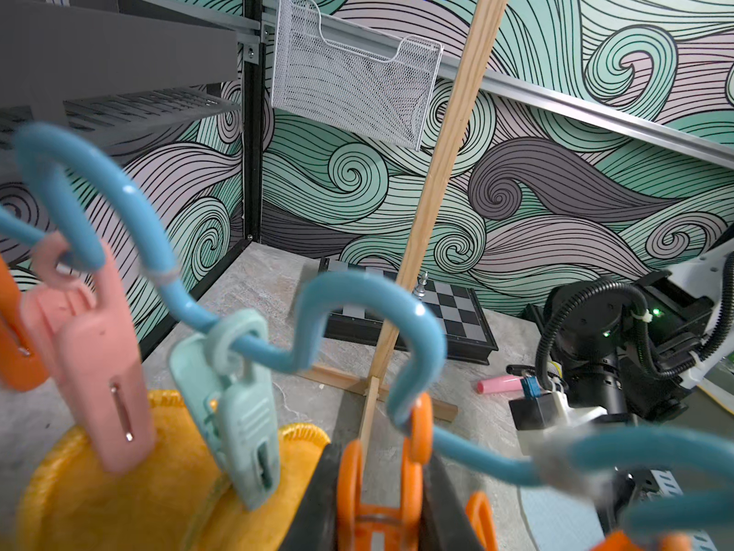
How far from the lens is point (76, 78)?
6.15 inches

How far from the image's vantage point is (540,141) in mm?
615

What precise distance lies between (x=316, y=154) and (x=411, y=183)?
21.8cm

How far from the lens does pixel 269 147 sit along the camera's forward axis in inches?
27.17

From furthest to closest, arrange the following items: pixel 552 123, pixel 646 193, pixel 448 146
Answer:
pixel 646 193 → pixel 552 123 → pixel 448 146

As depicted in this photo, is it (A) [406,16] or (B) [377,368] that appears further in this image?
(A) [406,16]

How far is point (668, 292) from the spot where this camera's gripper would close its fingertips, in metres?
0.433

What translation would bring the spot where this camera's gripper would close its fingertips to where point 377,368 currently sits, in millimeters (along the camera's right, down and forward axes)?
(13, 78, 360)

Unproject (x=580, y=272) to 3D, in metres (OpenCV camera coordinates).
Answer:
(0.529, -0.007, 0.744)

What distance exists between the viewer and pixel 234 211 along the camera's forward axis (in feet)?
2.322

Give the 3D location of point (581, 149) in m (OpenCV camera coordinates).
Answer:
(0.434, -0.237, 0.612)

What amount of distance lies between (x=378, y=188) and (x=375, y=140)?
97mm

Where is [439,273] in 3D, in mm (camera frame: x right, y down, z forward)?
(189, -4, 795)

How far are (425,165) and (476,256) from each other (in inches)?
9.77

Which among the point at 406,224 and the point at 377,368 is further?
the point at 406,224

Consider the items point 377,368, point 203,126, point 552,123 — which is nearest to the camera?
point 377,368

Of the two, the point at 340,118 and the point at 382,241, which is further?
the point at 382,241

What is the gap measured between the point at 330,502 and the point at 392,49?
2.026 ft

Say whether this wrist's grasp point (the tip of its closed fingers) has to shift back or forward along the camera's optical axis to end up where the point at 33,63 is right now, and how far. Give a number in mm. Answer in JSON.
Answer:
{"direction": "forward", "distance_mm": 43}

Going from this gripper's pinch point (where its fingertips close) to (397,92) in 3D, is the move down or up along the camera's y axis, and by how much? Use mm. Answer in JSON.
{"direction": "up", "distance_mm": 349}

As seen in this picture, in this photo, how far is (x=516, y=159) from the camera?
0.639 metres

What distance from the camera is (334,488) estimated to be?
2.72 inches

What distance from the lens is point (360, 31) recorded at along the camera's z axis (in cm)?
52.7

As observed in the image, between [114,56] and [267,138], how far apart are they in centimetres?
54.1

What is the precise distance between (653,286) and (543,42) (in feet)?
1.421

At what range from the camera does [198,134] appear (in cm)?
52.6

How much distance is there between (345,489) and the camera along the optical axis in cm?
7.0
